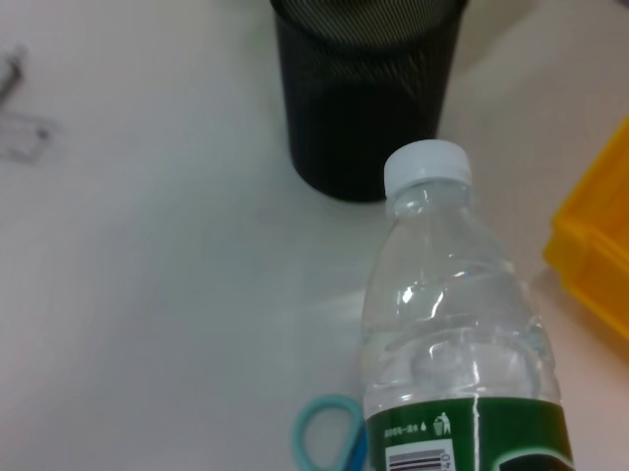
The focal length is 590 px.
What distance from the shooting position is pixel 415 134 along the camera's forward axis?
0.895 ft

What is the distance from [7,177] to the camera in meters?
0.32

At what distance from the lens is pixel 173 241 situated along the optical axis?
0.981 ft

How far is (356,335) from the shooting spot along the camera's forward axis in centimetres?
27.1

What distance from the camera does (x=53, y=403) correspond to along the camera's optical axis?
25.8 cm

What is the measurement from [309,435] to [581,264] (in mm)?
129

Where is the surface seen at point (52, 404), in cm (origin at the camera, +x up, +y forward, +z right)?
(-7.2, 25.8, -11.5)

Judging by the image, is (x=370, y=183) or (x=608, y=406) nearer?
(x=608, y=406)

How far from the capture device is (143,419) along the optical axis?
0.25 meters

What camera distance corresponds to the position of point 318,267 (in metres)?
0.29

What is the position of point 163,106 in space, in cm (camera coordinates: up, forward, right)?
(7.6, 34.6, -9.1)

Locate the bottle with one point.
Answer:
(454,335)

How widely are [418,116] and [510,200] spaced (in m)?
0.08

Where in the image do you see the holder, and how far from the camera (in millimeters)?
(364, 88), 241 millimeters

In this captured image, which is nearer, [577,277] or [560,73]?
[577,277]

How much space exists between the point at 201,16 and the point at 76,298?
203 mm

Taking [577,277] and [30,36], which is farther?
[30,36]

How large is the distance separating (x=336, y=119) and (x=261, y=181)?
0.231ft

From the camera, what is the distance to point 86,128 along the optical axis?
1.113ft
